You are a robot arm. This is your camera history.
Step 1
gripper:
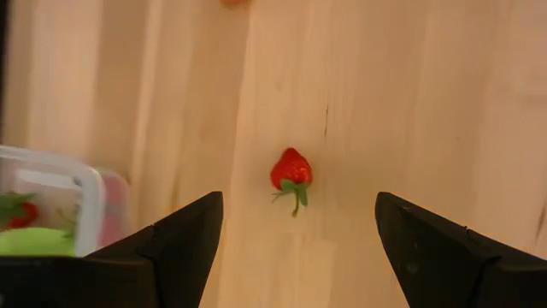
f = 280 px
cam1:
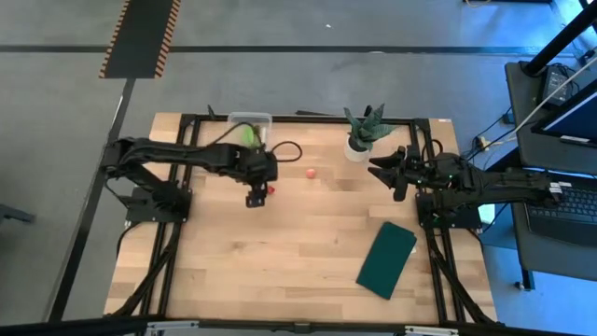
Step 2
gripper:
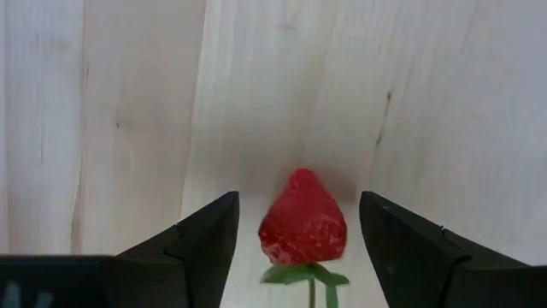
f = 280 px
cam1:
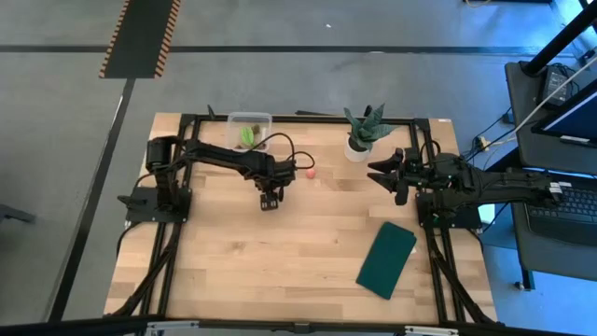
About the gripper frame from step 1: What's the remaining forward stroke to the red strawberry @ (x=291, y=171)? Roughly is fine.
~10 cm
